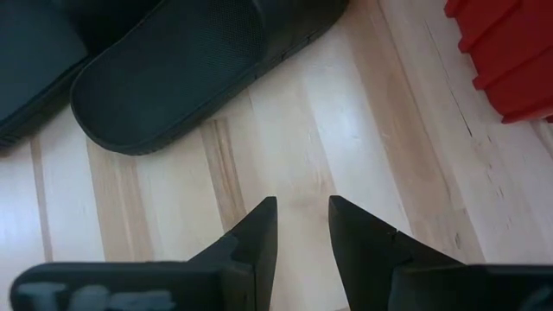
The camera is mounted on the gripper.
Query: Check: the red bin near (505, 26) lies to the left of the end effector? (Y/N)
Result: N
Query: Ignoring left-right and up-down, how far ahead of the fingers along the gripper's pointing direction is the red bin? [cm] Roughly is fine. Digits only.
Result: 11
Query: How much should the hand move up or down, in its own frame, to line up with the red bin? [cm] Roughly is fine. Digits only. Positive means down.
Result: -7
